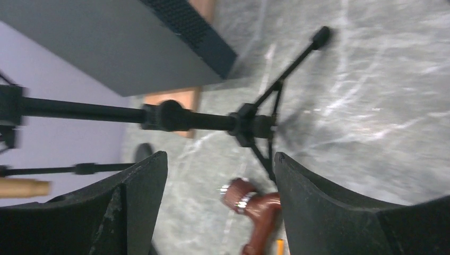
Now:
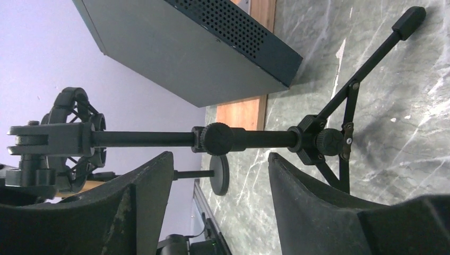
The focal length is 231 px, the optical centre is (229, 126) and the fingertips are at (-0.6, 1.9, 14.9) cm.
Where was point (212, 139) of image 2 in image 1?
[167, 114]
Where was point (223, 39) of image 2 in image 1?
[167, 25]
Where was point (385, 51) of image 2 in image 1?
[303, 57]
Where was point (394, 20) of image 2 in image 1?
[310, 34]
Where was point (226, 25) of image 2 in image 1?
[171, 12]
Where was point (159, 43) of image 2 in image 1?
[89, 18]
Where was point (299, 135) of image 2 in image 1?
[237, 120]
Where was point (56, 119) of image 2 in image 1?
out of view
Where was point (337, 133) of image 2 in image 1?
[268, 119]
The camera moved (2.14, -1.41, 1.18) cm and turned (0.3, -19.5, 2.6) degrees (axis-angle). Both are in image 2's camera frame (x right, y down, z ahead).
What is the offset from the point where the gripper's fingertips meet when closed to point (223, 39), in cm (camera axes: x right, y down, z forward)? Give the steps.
Same point in image 1: (167, 25)
Lens distortion: small
Corrected for the turn = (167, 25) rotated by (-0.3, 19.5, -2.6) degrees = (243, 31)
Disparity in x = 243 - 223 = 20 px
Pixels from centre = 243 - 229 = 14 px
Depth = (focal length * move right - pixels from centre * move ahead) / disparity = (231 * 2.14 - 14 * 1.18) / 20 = (494.34 - 16.52) / 20 = 477.82 / 20 = 23.9 cm
Right of the camera = (x - centre x) * depth / focal length = (223 - 229) * 23.9 / 231 = -0.6 cm
Down from the camera = (y - centre y) * depth / focal length = (39 - 126) * 23.9 / 231 = -9.0 cm
Offset = (right, down, depth) - fingertips = (-0.6, -9.0, 23.9) - (-0.6, 1.9, 14.9) = (0.0, -10.9, 9.0) cm
Would closing now pinch that exact spot? no
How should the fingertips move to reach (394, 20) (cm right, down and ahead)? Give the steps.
Same point in image 1: (310, 34)
Lens distortion: small
Corrected for the turn = (310, 34) rotated by (-0.3, 19.5, -2.6) degrees = (409, 10)
Disparity in x = 409 - 394 = 15 px
Pixels from centre = 409 - 229 = 180 px
Depth = (focal length * move right - pixels from centre * move ahead) / disparity = (231 * 2.14 - 180 * 1.18) / 15 = (494.34 - 212.4) / 15 = 281.94 / 15 = 18.8 cm
Right of the camera ≈ 13.6 cm
Down from the camera ≈ -8.7 cm
Offset = (right, down, depth) - fingertips = (13.6, -8.7, 18.8) - (-0.6, 1.9, 14.9) = (14.2, -10.6, 3.9) cm
Would closing now pinch that exact spot? no
